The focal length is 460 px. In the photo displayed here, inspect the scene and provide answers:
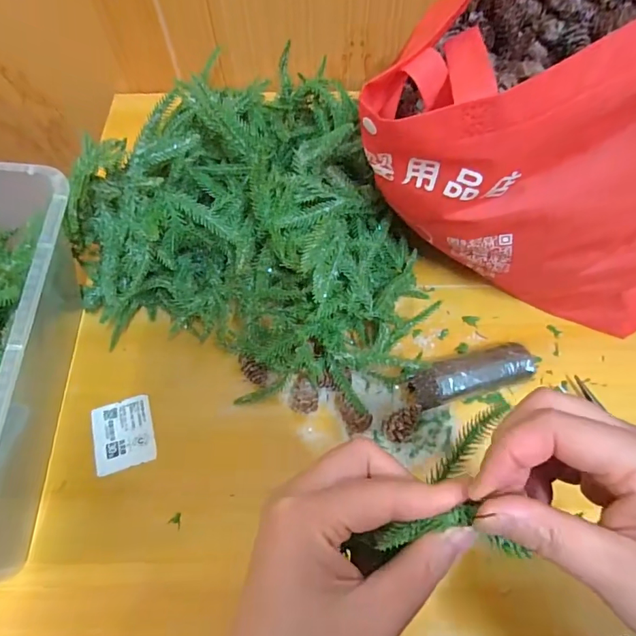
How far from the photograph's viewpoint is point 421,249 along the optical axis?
469mm

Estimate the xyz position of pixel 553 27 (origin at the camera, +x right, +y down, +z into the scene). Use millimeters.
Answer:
(217, -267, 420)

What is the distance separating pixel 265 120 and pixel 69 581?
420mm

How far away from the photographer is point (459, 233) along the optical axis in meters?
0.363

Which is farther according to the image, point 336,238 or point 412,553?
point 336,238

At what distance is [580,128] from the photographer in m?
0.292

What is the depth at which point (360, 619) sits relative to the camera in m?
0.162

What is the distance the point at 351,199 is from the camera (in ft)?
1.225

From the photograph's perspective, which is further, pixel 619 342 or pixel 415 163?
pixel 619 342

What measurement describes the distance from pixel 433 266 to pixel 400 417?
0.570ft

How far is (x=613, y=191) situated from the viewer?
330mm

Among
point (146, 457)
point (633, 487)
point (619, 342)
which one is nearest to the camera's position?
point (633, 487)

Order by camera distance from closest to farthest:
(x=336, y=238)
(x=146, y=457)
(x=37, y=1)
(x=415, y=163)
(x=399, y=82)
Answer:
1. (x=399, y=82)
2. (x=415, y=163)
3. (x=336, y=238)
4. (x=146, y=457)
5. (x=37, y=1)

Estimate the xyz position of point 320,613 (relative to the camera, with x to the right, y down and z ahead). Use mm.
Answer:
(1, 104, 161)

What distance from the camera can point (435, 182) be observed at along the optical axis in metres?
0.310

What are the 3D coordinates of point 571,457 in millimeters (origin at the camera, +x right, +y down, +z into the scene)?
(93, 51, 168)

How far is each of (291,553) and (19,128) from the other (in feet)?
2.469

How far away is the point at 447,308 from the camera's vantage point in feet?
1.437

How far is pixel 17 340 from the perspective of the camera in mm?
276

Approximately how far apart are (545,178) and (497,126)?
0.077m

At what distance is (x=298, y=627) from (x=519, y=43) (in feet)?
1.616

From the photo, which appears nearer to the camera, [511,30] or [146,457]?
[146,457]

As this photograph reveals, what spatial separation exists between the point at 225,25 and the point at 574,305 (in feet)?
1.600
